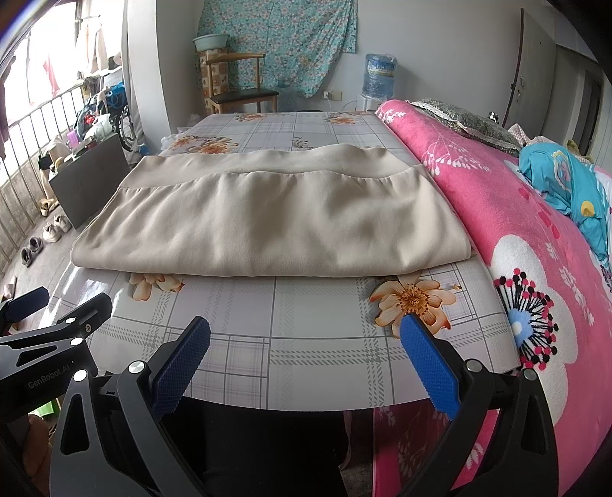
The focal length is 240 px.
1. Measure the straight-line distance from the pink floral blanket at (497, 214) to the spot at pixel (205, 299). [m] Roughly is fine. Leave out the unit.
0.41
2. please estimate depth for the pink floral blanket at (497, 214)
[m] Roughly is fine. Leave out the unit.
0.27
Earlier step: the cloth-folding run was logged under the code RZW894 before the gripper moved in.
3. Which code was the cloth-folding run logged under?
The run was logged under the code RZW894.
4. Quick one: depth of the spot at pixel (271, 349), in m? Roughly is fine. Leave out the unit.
0.18
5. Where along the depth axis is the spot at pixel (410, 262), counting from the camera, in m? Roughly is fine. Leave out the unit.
0.23
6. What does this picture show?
A gripper with blue pads faces a beige piece of fabric laid on a table with a floral, checked cover, beside a bed with a bright pink blanket in a lived-in room.
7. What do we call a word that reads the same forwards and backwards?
A word that reads the same in both directions is called a palindrome.
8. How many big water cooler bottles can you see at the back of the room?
There is one big water bottle at the back of the room.
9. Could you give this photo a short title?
Beige Cloth Awaiting a Robot Gripper
